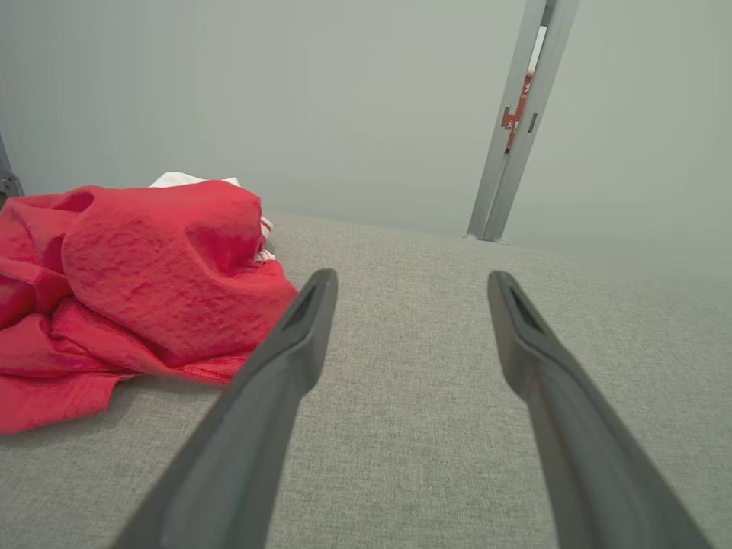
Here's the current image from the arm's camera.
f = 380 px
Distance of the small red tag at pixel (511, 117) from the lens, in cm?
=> Roughly 64.6 centimetres.
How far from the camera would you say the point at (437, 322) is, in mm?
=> Roughly 309 millimetres.
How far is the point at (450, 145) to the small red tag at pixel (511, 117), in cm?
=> Close to 11.9 centimetres.
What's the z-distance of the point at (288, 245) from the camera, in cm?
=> It's about 39.7 centimetres away.
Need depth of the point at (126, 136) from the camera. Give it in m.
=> The camera is 0.736 metres from the point at (126, 136).
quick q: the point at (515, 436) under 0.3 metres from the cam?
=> yes
